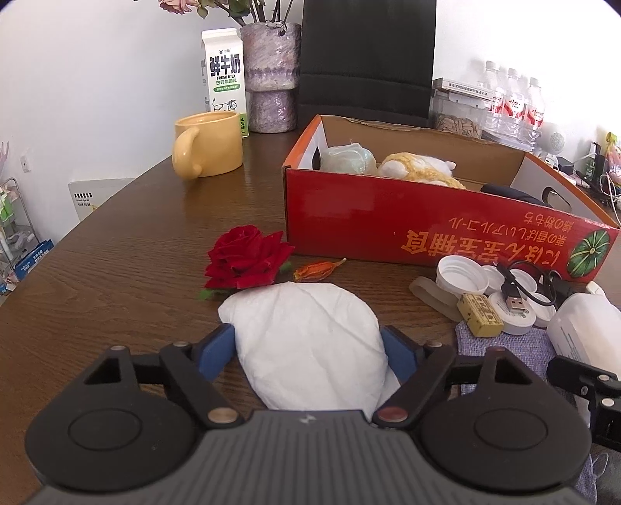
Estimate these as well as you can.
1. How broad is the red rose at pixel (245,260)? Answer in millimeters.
About 53 mm, judging by the image.
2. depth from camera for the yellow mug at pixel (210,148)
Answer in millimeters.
Somewhere near 338 mm.
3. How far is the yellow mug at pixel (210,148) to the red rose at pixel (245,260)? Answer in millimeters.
approx 234 mm
